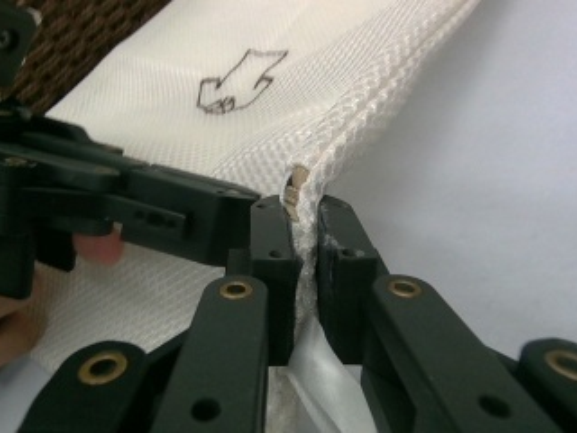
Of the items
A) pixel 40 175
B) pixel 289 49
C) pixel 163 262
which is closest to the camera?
pixel 40 175

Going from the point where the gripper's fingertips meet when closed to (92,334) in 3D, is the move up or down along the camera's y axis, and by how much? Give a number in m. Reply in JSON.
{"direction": "down", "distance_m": 0.043}

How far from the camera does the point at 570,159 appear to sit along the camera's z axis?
0.500ft

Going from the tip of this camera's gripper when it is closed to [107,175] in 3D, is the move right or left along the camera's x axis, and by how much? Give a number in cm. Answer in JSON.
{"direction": "left", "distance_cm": 5.8}

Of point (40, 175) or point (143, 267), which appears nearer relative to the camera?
point (40, 175)

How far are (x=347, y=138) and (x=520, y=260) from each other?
73mm

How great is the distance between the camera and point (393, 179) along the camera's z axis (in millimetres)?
172

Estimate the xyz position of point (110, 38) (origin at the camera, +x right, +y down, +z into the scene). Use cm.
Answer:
(-15.6, -15.6, 33.7)

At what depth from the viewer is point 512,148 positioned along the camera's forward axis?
0.535ft

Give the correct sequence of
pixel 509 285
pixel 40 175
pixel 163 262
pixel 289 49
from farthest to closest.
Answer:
1. pixel 289 49
2. pixel 163 262
3. pixel 509 285
4. pixel 40 175

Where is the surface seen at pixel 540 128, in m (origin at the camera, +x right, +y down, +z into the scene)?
(0.104, -0.036, 0.165)

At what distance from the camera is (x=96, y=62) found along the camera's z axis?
13.05 inches

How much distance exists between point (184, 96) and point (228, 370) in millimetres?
238

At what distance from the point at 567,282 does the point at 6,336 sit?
20.2cm

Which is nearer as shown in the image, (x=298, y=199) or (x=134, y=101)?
(x=298, y=199)

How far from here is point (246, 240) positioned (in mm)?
109

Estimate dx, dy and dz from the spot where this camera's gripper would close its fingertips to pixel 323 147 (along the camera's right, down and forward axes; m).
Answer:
(0.006, -0.030, 0.011)

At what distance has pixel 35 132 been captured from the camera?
0.143 meters

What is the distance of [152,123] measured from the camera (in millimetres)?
252

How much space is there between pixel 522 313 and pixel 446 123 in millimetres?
92

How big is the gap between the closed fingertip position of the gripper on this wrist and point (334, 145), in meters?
0.035

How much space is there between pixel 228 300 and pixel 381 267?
3.3 cm

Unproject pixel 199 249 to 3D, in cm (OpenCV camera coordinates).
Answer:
(-2.4, 0.9, 10.3)

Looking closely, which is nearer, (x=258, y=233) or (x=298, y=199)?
(x=258, y=233)

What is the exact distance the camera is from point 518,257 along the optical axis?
13.6 centimetres

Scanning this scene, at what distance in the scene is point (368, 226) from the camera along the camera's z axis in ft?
0.531

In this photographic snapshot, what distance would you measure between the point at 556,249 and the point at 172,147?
0.190 metres
